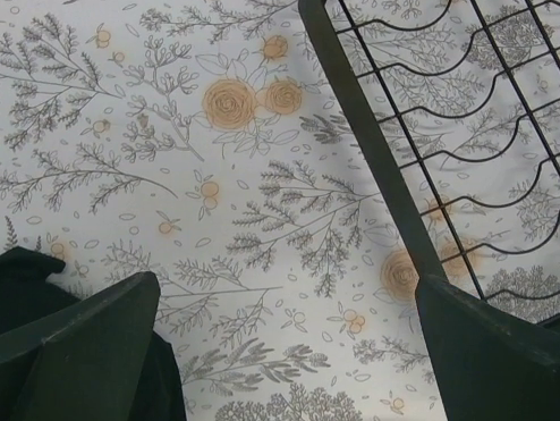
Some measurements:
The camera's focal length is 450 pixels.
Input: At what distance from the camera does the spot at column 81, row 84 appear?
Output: It's roughly 33.6 cm from the lens.
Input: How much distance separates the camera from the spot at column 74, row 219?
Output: Approximately 32.4 cm.
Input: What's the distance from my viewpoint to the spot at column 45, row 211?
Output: Roughly 32.4 cm.
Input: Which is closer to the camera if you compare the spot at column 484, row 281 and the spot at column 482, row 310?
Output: The spot at column 482, row 310 is closer.
